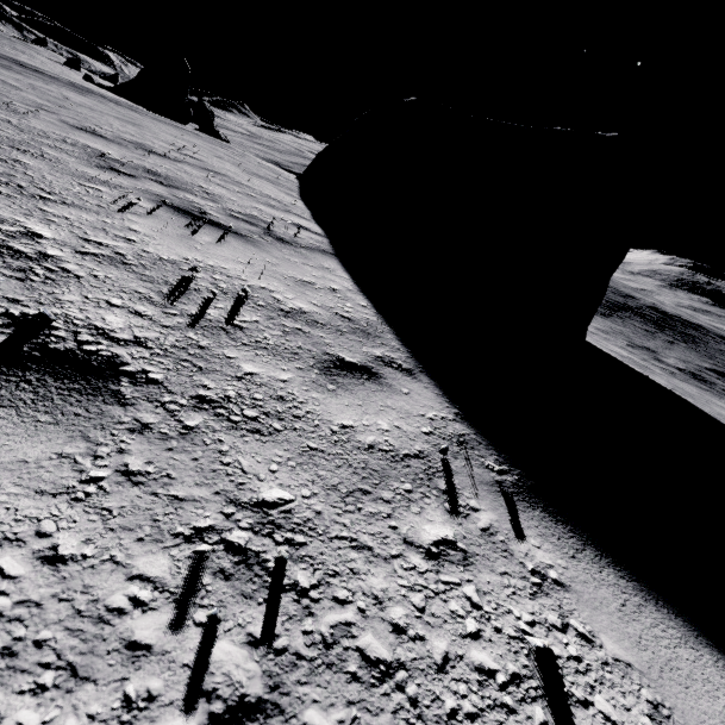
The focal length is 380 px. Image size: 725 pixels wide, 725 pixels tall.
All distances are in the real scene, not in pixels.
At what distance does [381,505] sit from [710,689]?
1123mm

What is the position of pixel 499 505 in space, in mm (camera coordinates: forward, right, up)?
(1597, 571, -595)

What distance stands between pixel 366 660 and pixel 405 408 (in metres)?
1.23

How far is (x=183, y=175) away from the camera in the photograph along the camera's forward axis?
18.4 ft

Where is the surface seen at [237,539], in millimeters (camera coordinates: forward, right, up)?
(1008, -327, -465)

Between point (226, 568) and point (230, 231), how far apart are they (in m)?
3.71

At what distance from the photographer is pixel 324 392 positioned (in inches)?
72.3

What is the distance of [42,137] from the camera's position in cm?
435

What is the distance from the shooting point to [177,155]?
736 cm

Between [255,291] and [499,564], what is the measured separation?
217 centimetres

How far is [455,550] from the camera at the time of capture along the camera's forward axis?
1.28 metres

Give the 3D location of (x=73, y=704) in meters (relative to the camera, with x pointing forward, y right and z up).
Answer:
(0.64, -0.47, -0.56)

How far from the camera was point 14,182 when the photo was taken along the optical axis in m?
2.76

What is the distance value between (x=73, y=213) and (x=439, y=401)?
2801 mm

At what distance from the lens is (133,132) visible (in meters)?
7.89

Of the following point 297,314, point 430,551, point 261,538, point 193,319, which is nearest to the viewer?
point 261,538

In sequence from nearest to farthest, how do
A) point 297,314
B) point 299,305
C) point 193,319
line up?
point 193,319 → point 297,314 → point 299,305

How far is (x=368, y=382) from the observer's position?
6.91ft

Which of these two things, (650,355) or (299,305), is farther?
(650,355)

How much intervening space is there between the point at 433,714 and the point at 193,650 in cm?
52

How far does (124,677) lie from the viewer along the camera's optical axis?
27.1 inches

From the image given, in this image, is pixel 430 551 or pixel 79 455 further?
pixel 430 551

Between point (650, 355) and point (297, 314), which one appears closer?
point (297, 314)
